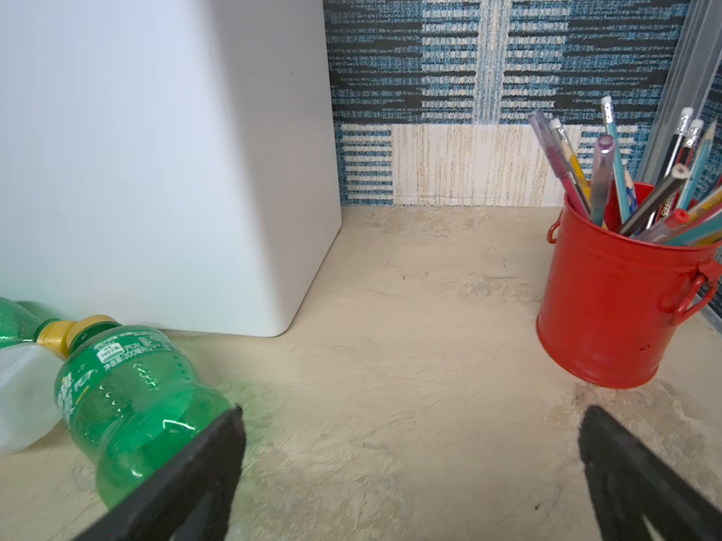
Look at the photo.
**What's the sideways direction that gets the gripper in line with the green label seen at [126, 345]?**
left

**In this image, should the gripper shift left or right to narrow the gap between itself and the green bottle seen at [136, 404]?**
left

